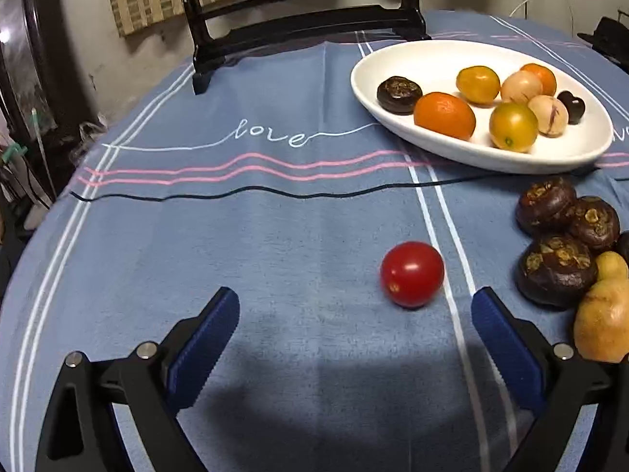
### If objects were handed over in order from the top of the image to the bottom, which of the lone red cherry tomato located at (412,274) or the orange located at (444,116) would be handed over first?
the orange

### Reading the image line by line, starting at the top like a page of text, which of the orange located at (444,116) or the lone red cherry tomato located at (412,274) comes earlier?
the orange

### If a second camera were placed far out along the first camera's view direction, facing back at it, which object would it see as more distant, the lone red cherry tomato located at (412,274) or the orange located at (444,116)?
the lone red cherry tomato

